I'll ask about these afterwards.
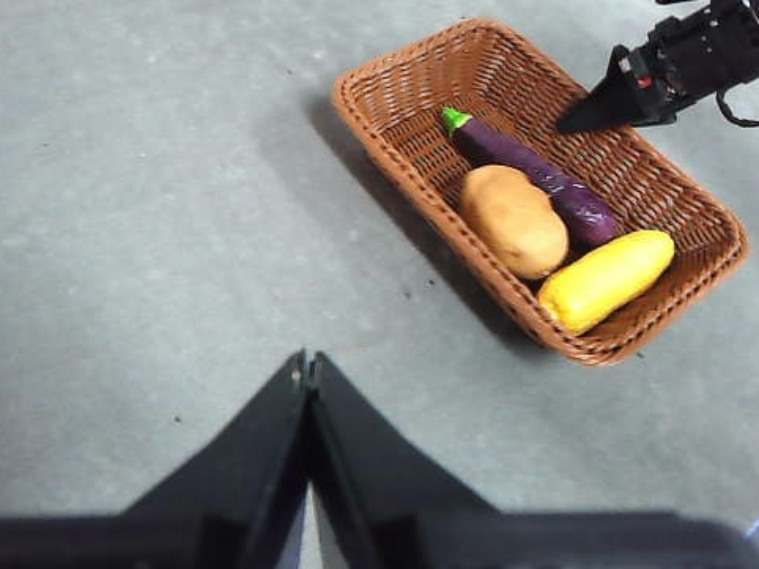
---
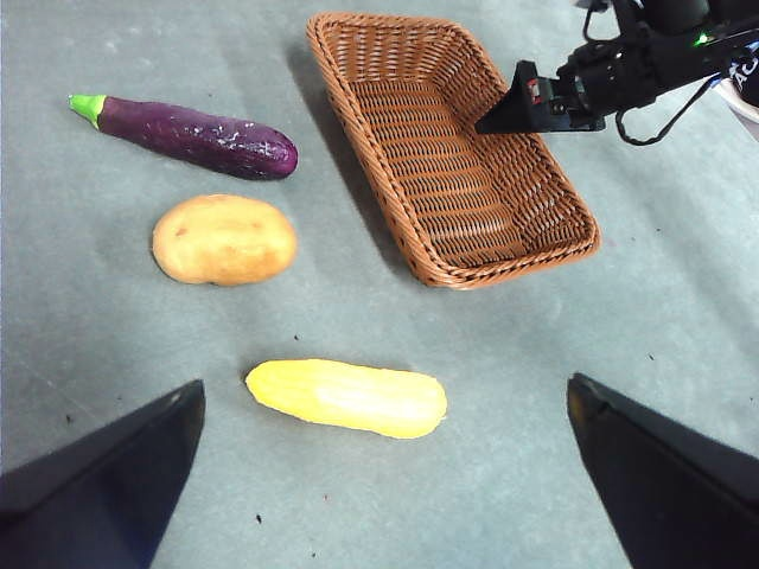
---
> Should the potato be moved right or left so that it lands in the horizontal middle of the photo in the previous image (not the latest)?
Left
